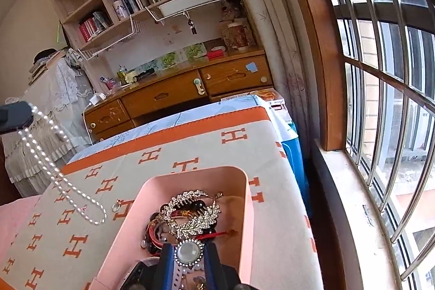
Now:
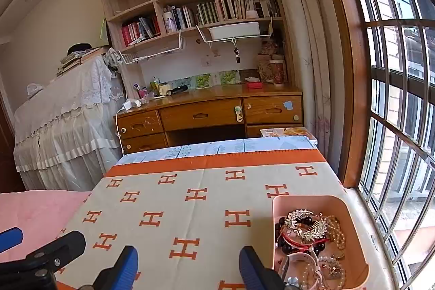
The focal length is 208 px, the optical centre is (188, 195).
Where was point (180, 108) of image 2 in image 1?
[141, 92]
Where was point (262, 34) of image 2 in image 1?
out of view
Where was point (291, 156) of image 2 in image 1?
[224, 120]
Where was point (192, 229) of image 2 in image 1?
[88, 225]
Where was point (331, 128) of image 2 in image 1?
[306, 85]
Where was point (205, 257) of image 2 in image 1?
[85, 256]
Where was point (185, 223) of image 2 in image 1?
[85, 219]
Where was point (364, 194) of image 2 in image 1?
[354, 155]
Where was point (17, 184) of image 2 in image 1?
[15, 194]
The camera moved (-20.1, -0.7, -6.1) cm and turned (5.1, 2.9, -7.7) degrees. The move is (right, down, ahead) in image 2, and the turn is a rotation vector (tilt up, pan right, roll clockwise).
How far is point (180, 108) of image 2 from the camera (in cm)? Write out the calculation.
In image 1: (141, 92)
Lens distortion: too large to triangulate
Estimated depth ≈ 113.3 cm
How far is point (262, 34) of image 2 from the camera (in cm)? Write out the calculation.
In image 1: out of view, so can't triangulate
Estimated depth ≈ 93.8 cm
